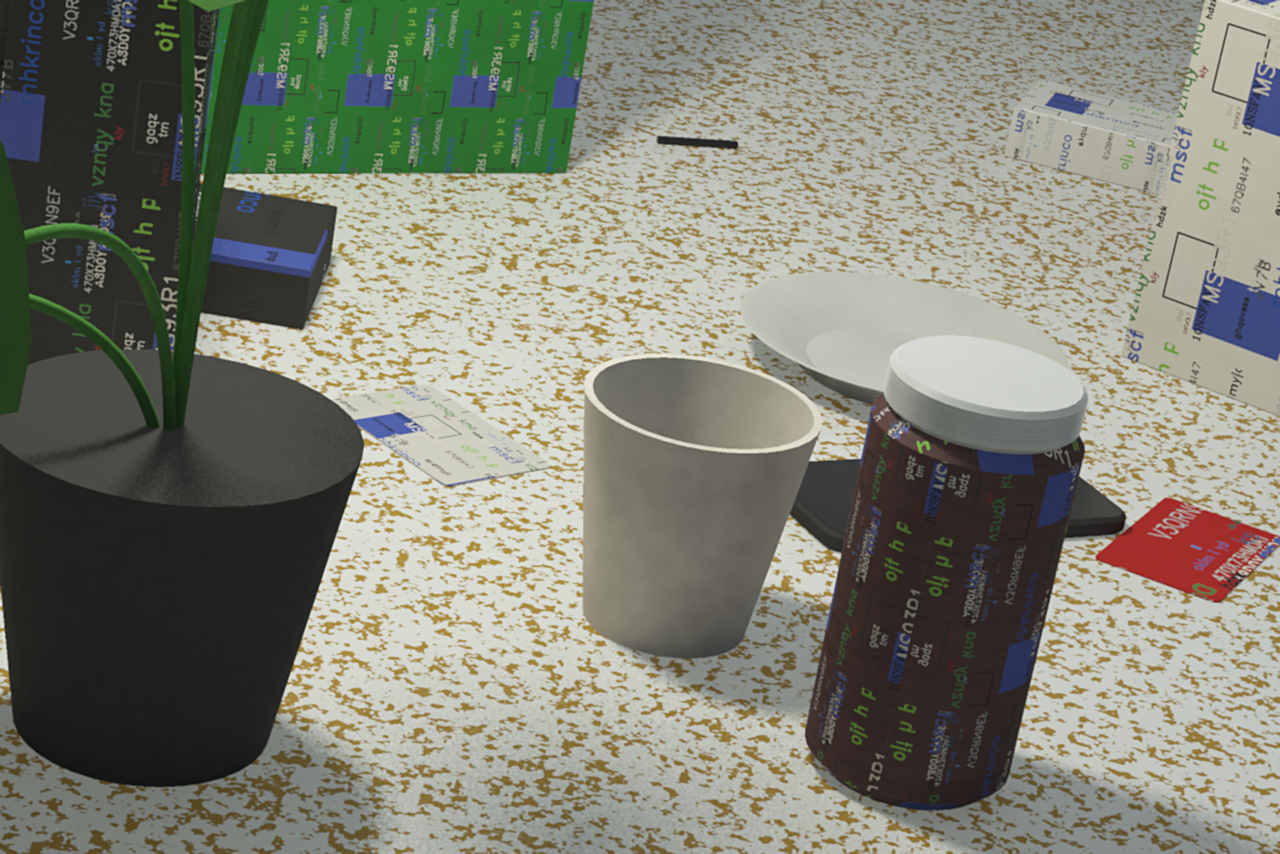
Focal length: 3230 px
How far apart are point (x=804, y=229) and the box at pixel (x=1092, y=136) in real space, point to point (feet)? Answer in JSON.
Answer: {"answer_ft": 0.8}
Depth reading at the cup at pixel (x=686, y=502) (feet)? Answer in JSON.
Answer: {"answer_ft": 3.7}
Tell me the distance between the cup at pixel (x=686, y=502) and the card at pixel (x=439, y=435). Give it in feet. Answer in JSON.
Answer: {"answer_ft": 0.7}
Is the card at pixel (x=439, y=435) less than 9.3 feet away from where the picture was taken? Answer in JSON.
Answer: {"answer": true}
